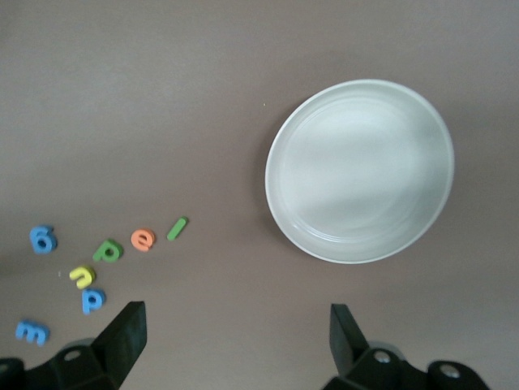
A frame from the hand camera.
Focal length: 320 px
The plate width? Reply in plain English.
About 19.8cm, judging by the image.
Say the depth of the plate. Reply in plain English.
Approximately 35.1cm.
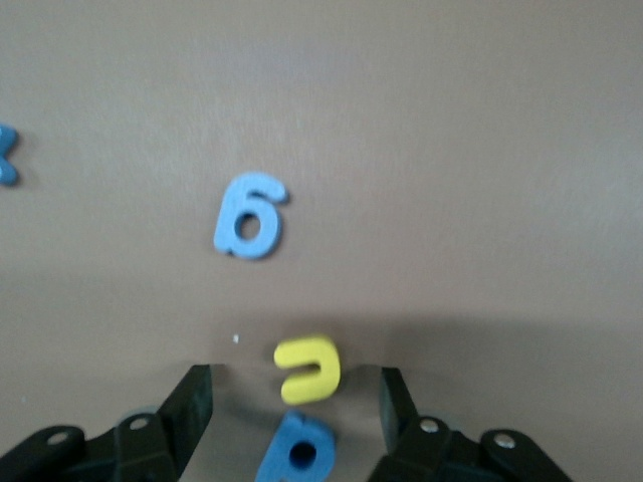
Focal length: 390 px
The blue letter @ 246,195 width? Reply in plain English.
About 2.4cm, judging by the image.
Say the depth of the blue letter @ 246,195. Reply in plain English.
Approximately 15.2cm.
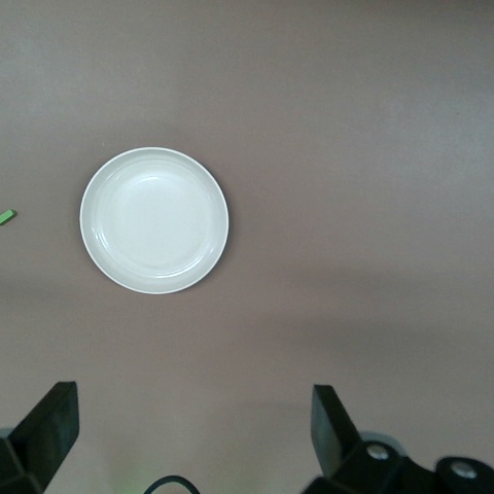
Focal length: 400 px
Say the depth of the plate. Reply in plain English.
Approximately 55.2cm.
